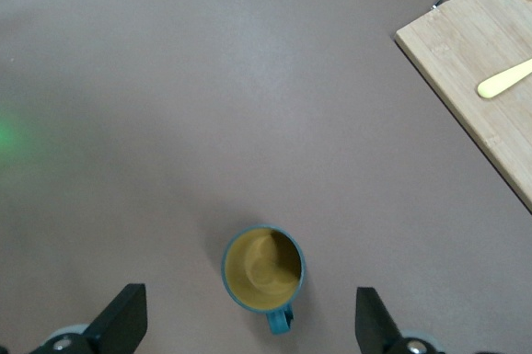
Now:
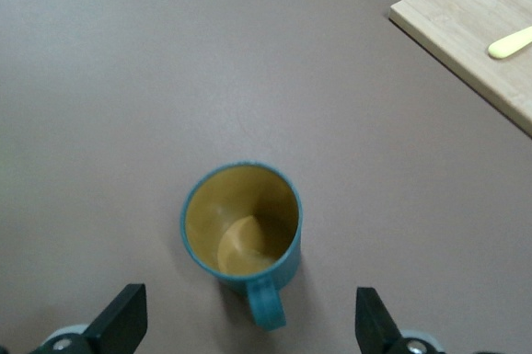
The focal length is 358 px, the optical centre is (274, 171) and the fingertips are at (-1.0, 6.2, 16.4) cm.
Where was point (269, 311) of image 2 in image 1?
[280, 328]
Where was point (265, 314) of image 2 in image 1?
[278, 330]
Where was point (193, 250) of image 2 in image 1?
[228, 281]
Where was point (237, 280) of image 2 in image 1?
[260, 312]
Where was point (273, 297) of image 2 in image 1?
[284, 320]
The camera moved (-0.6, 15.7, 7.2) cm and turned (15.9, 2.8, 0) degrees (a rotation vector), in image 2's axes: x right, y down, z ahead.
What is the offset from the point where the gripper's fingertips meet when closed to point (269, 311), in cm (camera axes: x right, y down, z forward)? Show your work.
In image 1: (280, 328)
Lens distortion: small
Without the rotation = (280, 328) rotated by (-15.9, -2.8, 0) degrees = (262, 467)
Disparity in y = 467 - 311 = 156 px
Pixels from centre = 467 - 171 = 296 px
Depth = (focal length · move down - pixels from centre · move ahead) / disparity = (358 · 15.7 - 296 · 7.2) / 156 = (5620.6 - 2131.2) / 156 = 3489.4 / 156 = 22.4 cm
Right of the camera = (x - centre x) · depth / focal length = (269 - 274) · 22.4 / 358 = -0.3 cm
Down from the camera = (y - centre y) · depth / focal length = (311 - 171) · 22.4 / 358 = 8.8 cm
Offset = (right, down, depth) - fingertips = (-0.3, 8.8, 22.4) - (-1.0, 6.2, 16.4) = (0.7, 2.6, 6.0) cm
Would the fingertips close on that exact spot? no
